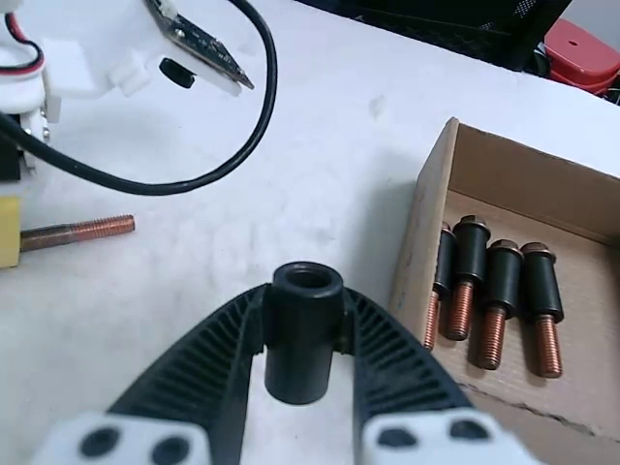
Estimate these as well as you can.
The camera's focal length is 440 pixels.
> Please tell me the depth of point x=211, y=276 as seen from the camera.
214 millimetres
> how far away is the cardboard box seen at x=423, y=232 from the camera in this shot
204 millimetres
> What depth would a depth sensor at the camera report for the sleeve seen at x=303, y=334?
121 millimetres
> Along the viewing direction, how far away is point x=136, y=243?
217 millimetres
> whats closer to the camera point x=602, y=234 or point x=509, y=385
point x=509, y=385
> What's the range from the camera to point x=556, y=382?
214 millimetres
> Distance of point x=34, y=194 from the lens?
224 millimetres
